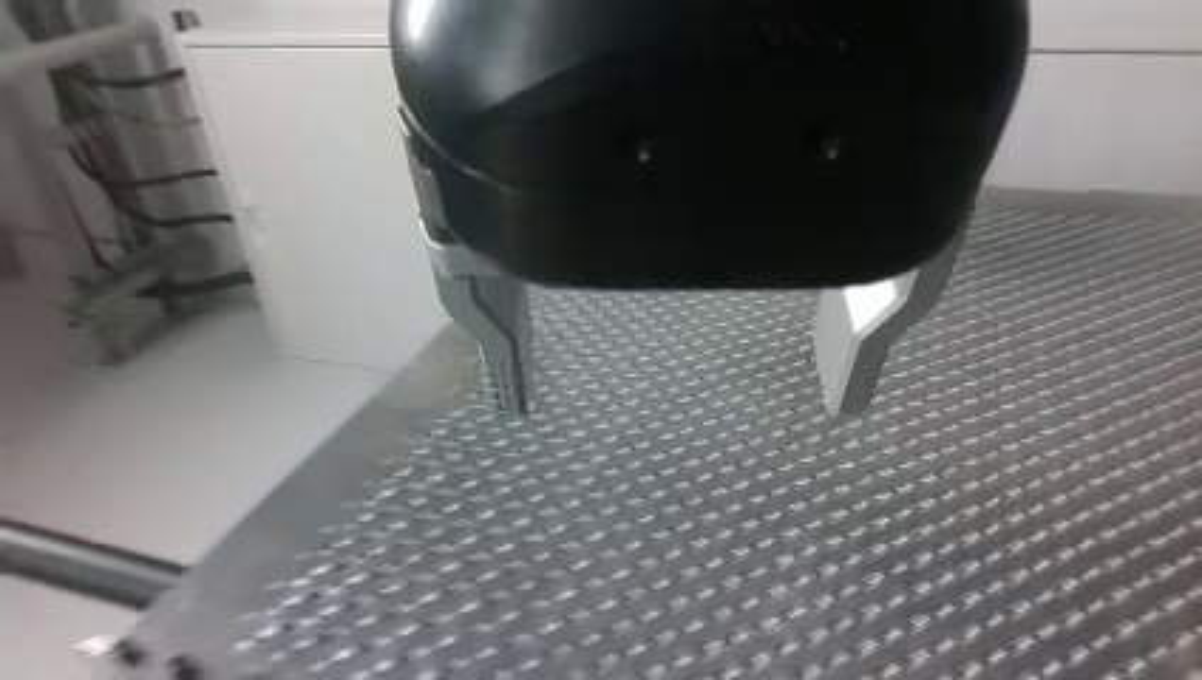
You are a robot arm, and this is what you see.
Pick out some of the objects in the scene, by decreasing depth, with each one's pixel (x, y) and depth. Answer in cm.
1. white cabinet: [307, 143]; 174.4 cm
2. white cabinet: [1050, 143]; 118.3 cm
3. white cabinet: [1149, 106]; 112.9 cm
4. black metal bar: [117, 576]; 46.1 cm

